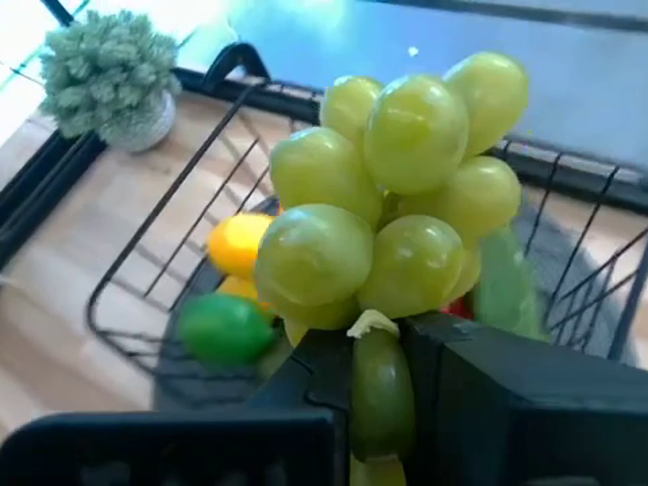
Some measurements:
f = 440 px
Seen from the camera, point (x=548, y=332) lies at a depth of 322 millimetres.
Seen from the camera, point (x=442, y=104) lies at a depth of 85 millimetres.
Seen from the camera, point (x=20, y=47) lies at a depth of 2313 millimetres.
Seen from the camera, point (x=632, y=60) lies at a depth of 1459 millimetres.
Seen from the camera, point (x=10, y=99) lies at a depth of 2147 millimetres.
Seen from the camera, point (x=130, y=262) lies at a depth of 458 millimetres.
